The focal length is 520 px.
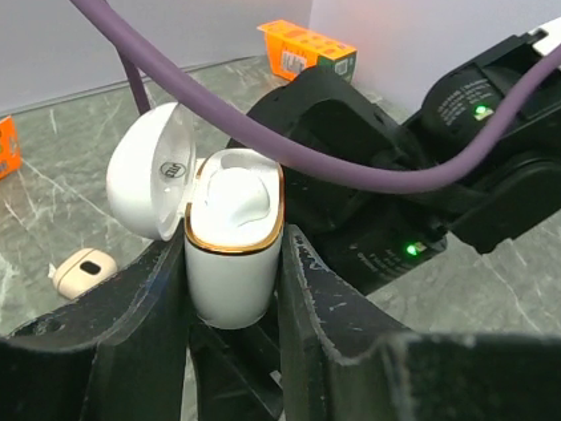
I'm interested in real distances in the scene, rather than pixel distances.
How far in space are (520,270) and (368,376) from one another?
0.603 m

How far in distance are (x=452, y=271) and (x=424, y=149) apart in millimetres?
333

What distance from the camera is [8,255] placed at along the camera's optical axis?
1.602 ft

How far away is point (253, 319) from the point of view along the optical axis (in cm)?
12.9

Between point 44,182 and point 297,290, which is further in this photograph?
point 44,182

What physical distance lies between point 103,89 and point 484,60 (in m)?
0.643

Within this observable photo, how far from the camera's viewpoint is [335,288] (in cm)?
9.7

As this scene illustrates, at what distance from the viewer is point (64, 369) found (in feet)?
0.156

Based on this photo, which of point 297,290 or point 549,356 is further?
point 297,290

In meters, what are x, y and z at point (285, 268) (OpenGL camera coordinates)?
(0.001, -0.012, -0.112)

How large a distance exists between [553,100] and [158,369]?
197 millimetres

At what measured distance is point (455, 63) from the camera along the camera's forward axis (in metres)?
0.814

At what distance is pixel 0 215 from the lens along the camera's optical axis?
527mm

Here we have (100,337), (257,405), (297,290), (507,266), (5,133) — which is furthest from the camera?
(507,266)

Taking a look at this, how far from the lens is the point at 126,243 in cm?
52.5

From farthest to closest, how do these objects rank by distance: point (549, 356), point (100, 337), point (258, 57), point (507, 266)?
point (258, 57) → point (507, 266) → point (100, 337) → point (549, 356)

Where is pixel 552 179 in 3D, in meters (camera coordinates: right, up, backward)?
(0.114, 0.013, -0.221)

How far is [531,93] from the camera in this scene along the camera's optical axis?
219 mm

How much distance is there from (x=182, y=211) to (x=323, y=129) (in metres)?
0.112

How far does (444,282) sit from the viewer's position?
0.552m

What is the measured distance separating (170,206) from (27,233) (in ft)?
1.494

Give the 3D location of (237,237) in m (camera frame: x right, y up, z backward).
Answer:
(-0.009, -0.006, -0.114)

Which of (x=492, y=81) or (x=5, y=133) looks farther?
(x=5, y=133)
